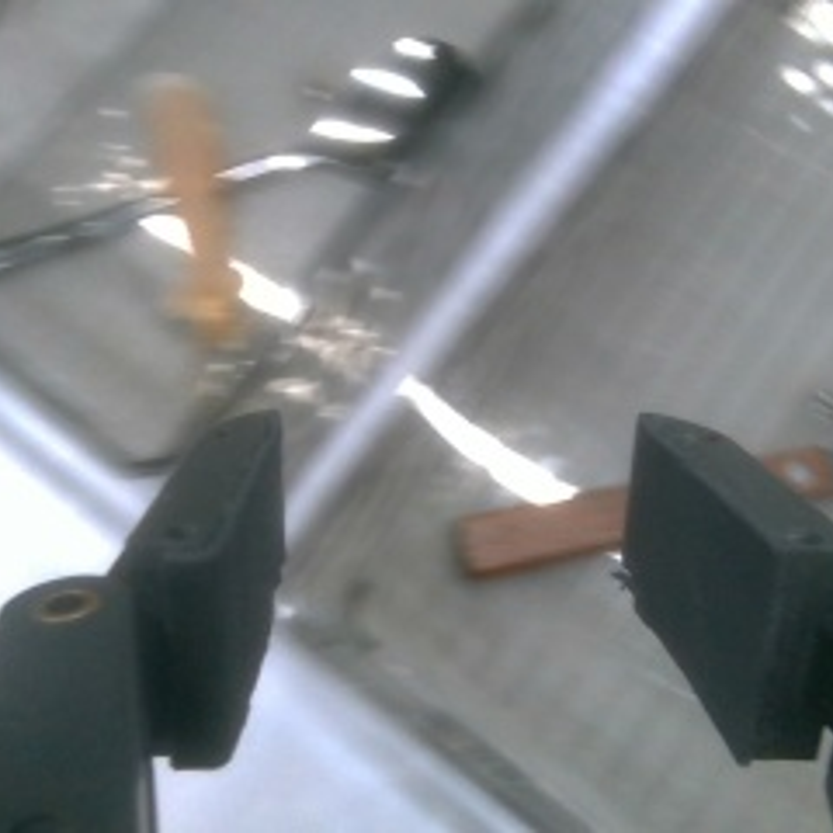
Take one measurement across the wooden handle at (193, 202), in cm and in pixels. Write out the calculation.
Real span ≈ 8.6 cm
Edge pixels: (179, 79), (211, 344)
Span in the image = √((211 - 179)² + (344 - 79)²) = 267 px
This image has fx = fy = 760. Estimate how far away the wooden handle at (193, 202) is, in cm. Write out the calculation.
Depth = focal length × real span / span in the image = 760 × 8.6 / 267 = 24.5 cm
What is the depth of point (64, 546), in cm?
21.7
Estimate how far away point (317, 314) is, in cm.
23.0
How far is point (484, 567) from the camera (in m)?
0.192
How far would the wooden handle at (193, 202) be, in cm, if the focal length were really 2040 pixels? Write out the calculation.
Depth = focal length × real span / span in the image = 2040 × 8.6 / 267 = 65.7 cm
